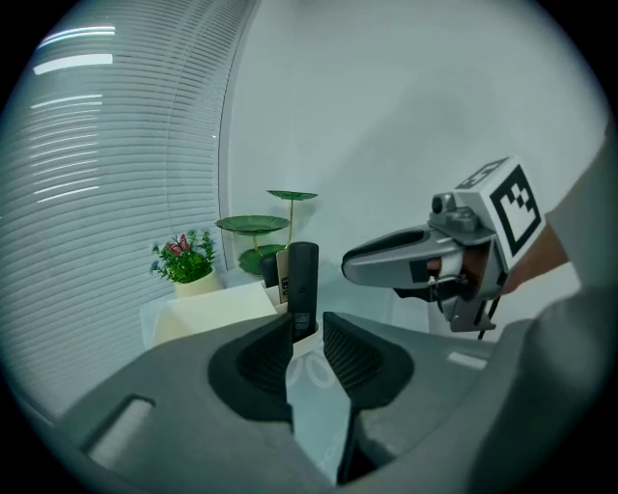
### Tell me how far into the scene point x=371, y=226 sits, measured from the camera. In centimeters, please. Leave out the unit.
47.1

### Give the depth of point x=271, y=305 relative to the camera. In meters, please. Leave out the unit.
0.209

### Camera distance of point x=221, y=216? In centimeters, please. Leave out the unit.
42.7

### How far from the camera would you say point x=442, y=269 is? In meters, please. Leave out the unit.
0.088

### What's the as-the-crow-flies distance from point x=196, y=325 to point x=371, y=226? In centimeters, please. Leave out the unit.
54.0

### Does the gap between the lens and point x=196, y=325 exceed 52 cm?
No.

